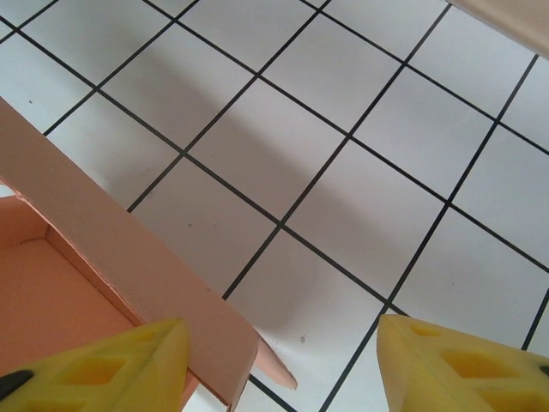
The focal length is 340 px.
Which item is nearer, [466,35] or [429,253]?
[429,253]

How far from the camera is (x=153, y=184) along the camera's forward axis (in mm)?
269

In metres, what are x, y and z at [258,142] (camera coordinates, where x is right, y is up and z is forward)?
(-0.013, 0.057, 0.287)

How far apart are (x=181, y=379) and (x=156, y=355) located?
0.021 meters

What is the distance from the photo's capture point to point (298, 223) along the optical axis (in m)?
0.267

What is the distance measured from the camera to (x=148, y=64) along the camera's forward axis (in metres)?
0.303

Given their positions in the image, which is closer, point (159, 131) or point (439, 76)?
point (159, 131)

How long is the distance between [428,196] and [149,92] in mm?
255

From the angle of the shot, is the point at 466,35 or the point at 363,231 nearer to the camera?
the point at 363,231

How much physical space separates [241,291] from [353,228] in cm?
10.0

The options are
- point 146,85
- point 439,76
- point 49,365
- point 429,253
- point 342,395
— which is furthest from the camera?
point 439,76

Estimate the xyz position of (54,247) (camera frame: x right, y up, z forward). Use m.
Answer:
(-0.150, -0.026, 0.229)

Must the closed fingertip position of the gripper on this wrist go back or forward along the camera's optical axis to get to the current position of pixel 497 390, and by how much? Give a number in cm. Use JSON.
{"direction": "back", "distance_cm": 3.6}

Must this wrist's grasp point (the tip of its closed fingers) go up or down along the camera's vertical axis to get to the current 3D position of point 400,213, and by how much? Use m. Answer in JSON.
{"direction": "up", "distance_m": 0.031}

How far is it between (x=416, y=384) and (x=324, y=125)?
25.1cm

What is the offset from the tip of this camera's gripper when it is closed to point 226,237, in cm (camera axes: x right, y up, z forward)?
(-3.9, 1.3, 16.7)

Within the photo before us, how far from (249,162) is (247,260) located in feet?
0.265

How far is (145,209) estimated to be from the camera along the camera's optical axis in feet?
0.862

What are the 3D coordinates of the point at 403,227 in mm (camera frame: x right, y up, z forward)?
(104, -15, 271)

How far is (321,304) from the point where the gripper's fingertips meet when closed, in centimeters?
16.3

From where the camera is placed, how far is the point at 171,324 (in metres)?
0.085

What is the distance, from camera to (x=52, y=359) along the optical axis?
0.070 m

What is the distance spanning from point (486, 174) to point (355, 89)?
0.448 feet

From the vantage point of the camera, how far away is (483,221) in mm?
277

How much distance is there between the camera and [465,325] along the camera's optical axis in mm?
251

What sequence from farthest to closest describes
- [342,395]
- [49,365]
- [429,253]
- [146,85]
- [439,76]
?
[439,76] → [146,85] → [429,253] → [342,395] → [49,365]

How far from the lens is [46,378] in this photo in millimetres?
63
